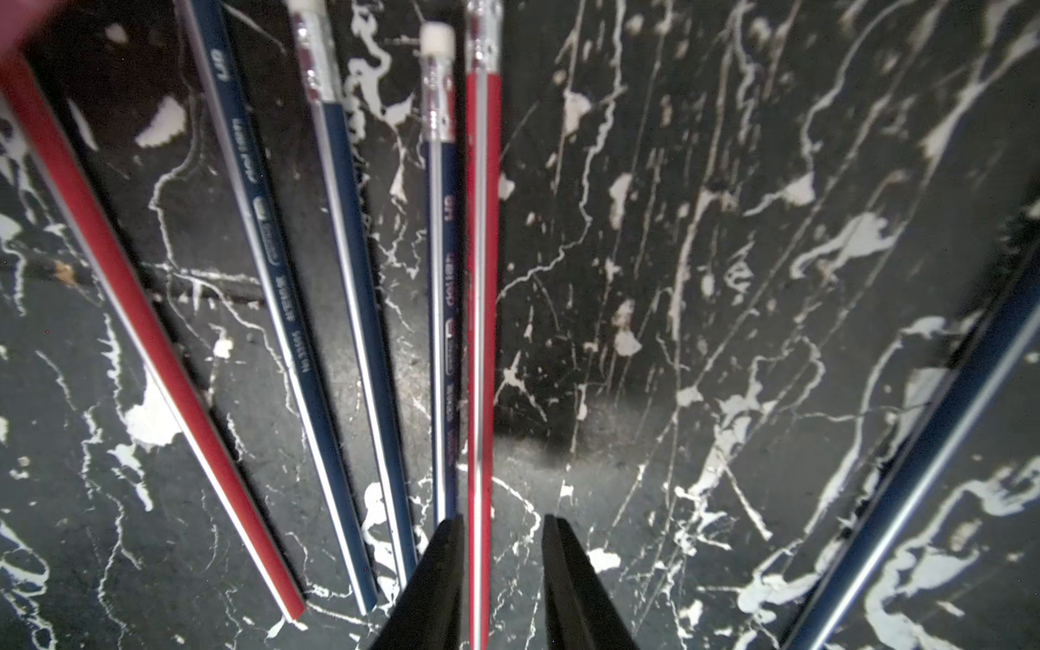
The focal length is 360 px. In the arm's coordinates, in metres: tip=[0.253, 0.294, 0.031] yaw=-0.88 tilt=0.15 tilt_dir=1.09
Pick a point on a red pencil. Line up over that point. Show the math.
Red pencil: pixel (265, 556)
Going straight down, the gripper lands at: (511, 481)
Gap right in the image ~ -0.084 m
Gap up in the image ~ -0.031 m
Image right, in the arm's axes = (cos(yaw), sin(yaw)) = (cos(-0.88), sin(-0.88)) = (0.637, -0.771)
Image up, in the arm's axes = (-sin(yaw), cos(yaw)) = (0.771, 0.637)
Move = gap right * image right + gap up * image up = -0.084 * (0.637, -0.771) + (-0.031) * (0.771, 0.637) = (-0.077, 0.045) m
New position = tip + move = (0.253, 0.294) + (-0.077, 0.045) = (0.176, 0.339) m
Distance to move = sqrt((-0.077)**2 + 0.045**2) = 0.089 m
Lined up to begin with (within 0.02 m)? 0.089 >= 0.02, so no
